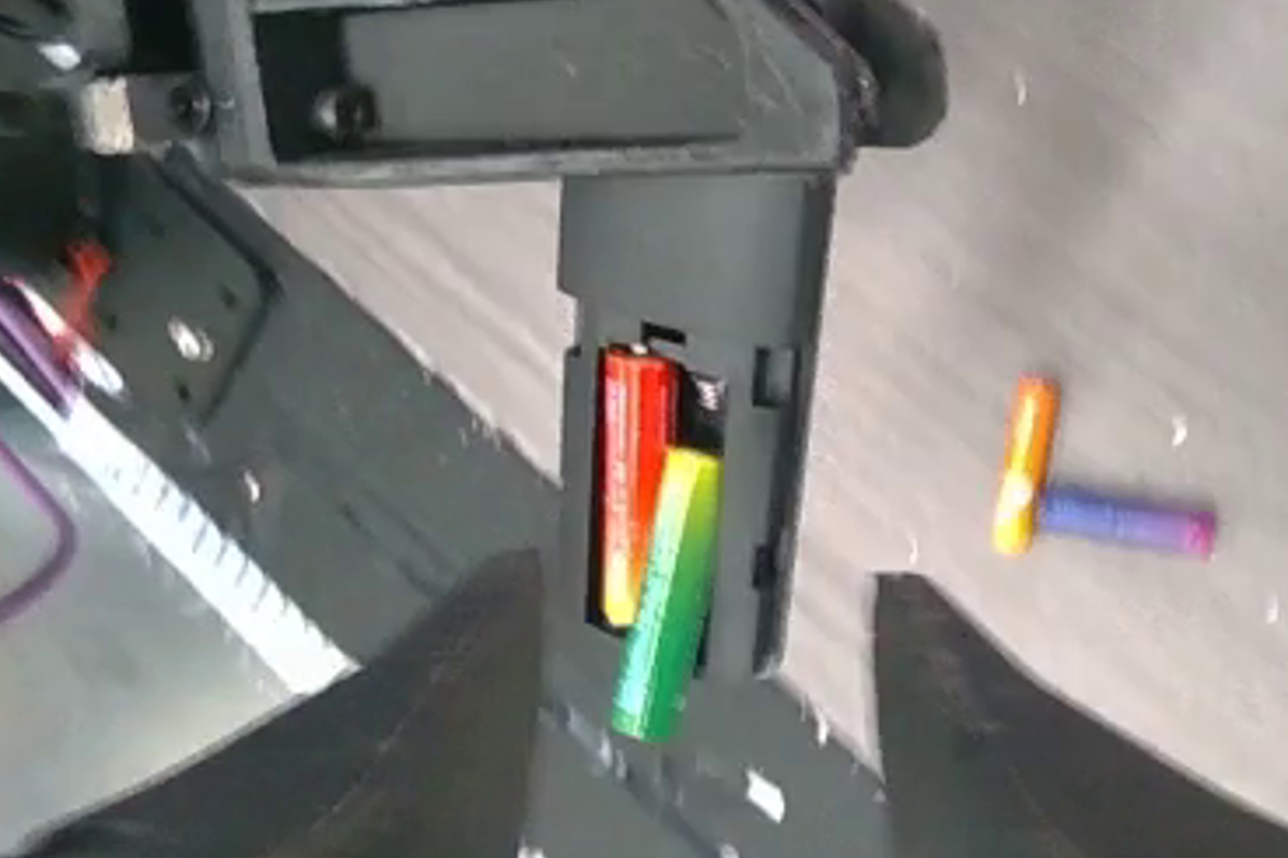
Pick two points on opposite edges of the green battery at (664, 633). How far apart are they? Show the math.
Physical size ≈ 4.2 cm
Opposite edges: (642, 736), (705, 452)
Apparent size = √((705 - 642)² + (736 - 452)²) = 291 px
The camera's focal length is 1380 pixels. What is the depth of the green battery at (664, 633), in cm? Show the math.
Distance = focal length · physical size / apparent size = 1380 · 4.2 / 291 = 19.9 cm
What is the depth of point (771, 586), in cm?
19.7
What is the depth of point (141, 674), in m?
0.505
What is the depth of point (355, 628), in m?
0.459
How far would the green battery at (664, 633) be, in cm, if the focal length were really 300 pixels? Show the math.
Distance = focal length · physical size / apparent size = 300 · 4.2 / 291 = 4.3 cm
